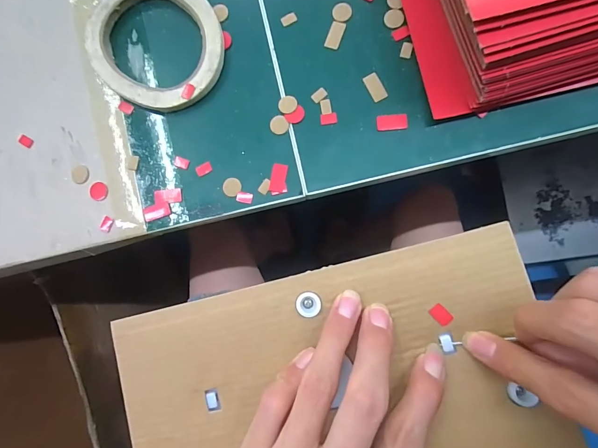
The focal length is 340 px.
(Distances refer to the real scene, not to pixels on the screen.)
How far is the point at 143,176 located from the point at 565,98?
0.294 metres

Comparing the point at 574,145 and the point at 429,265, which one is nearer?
the point at 429,265

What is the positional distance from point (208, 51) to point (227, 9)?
0.040 metres

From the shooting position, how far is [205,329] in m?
0.173

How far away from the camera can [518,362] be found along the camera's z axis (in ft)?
0.504

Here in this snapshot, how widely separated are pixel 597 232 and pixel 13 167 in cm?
109.6

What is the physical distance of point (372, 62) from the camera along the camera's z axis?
0.247 m

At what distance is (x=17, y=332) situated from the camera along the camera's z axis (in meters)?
0.756

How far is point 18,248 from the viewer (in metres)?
0.238

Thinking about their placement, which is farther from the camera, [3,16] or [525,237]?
[525,237]

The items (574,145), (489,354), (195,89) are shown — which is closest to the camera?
(489,354)

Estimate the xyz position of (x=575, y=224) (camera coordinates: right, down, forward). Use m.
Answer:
(0.644, 0.003, 0.847)

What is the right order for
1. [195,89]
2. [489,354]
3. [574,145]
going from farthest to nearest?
[574,145]
[195,89]
[489,354]

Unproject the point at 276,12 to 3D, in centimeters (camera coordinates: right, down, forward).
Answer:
(-1.8, -15.6, 25.2)

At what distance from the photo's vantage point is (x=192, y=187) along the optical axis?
0.241 metres

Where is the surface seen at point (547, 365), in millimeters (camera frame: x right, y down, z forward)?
(102, 59, 147)

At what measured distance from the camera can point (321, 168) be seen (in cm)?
24.2

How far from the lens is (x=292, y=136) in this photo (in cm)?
24.3

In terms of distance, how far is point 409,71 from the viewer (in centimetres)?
24.3

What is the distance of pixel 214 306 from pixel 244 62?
18.0 cm

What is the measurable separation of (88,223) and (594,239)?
3.417 feet

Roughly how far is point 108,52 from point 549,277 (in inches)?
41.61

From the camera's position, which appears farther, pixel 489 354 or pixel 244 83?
pixel 244 83
